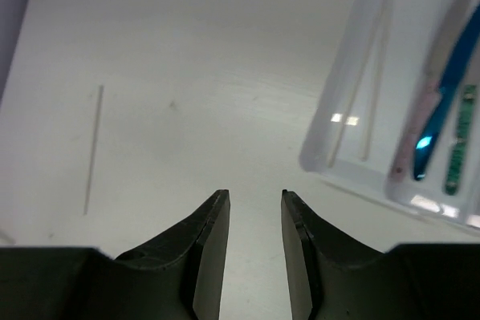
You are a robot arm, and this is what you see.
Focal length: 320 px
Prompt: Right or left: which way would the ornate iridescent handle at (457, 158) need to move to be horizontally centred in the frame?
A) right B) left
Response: B

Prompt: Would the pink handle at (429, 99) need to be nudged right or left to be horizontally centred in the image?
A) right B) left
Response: B

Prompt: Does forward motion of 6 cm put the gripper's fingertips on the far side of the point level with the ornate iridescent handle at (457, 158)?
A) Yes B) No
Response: B

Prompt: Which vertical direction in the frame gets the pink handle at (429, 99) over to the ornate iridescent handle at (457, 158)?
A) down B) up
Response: A

